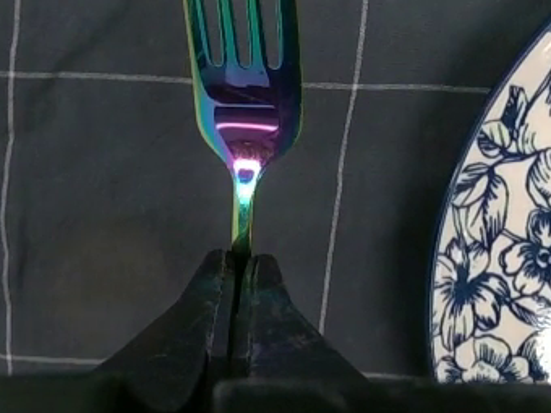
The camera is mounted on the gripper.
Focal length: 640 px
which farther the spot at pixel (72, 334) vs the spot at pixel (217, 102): The spot at pixel (72, 334)
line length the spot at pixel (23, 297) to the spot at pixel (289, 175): 3.5 inches
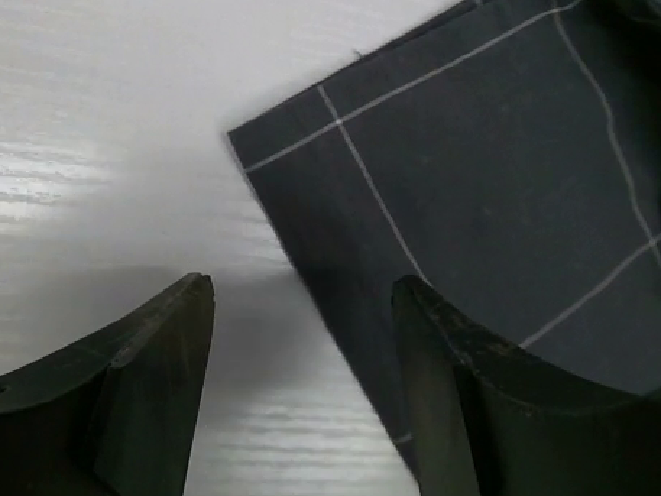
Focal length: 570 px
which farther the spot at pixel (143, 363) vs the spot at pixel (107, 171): The spot at pixel (107, 171)
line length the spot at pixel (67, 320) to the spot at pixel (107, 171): 1.5 inches
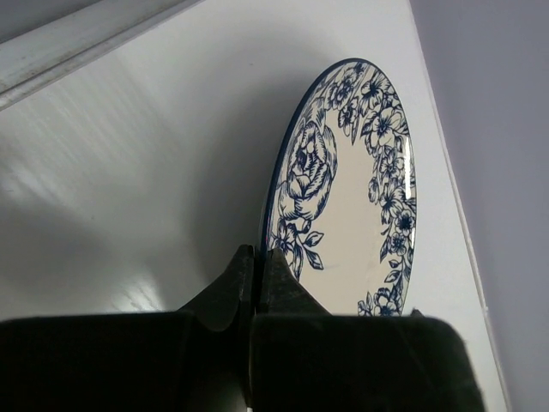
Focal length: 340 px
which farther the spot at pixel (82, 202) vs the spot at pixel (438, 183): The spot at pixel (438, 183)
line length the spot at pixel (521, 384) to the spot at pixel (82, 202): 34.4 inches
